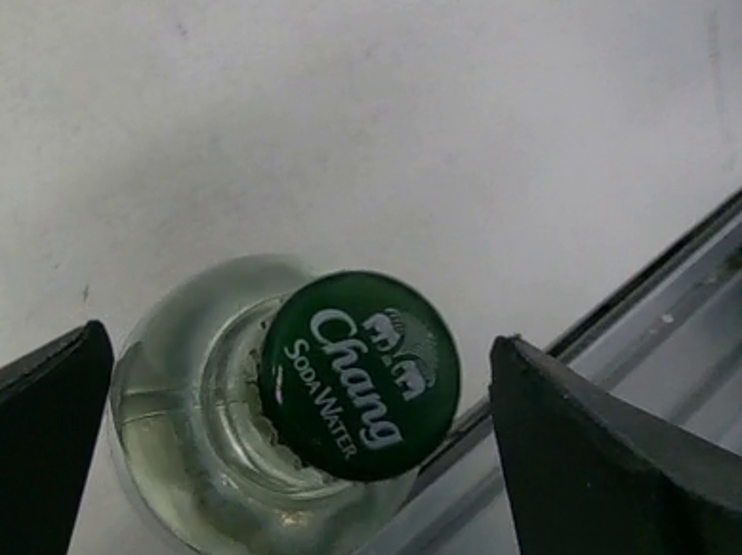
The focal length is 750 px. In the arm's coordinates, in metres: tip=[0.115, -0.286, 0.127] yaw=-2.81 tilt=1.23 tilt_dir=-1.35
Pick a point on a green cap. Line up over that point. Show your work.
Green cap: at (361, 369)
Spot straight below the gripper: (297, 349)
Error right in the picture ≈ -0.007 m (measured parallel to the ground, though from here the point appears right of the landing spot)
Error up in the picture ≈ -0.014 m
Picture right, in the arm's axes = (cos(yaw), sin(yaw)) = (cos(-2.81), sin(-2.81)) = (-0.946, -0.326)
Picture up, in the arm's axes = (-sin(yaw), cos(yaw)) = (0.326, -0.946)
Move = error right · picture right + error up · picture up = -0.007 · (-0.946, -0.326) + (-0.014) · (0.326, -0.946) = (0.002, 0.016) m
Target = tip + move = (0.115, -0.286) + (0.002, 0.016) = (0.117, -0.270) m
Length of the move = √(0.002² + 0.016²) = 0.016 m
Already lined up (within 0.02 m)? 0.016 < 0.02, so yes
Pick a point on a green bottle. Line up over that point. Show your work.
Green bottle: at (285, 397)
Spot straight below the gripper: (297, 349)
Error right in the picture ≈ -0.016 m
Error up in the picture ≈ -0.018 m
Picture right, in the arm's axes = (cos(yaw), sin(yaw)) = (cos(-2.81), sin(-2.81)) = (-0.946, -0.326)
Picture up, in the arm's axes = (-sin(yaw), cos(yaw)) = (0.326, -0.946)
Move = error right · picture right + error up · picture up = -0.016 · (-0.946, -0.326) + (-0.018) · (0.326, -0.946) = (0.009, 0.022) m
Target = tip + move = (0.115, -0.286) + (0.009, 0.022) = (0.124, -0.264) m
Length of the move = √(0.009² + 0.022²) = 0.024 m
Already lined up (within 0.02 m)? 0.024 ≥ 0.02, so no
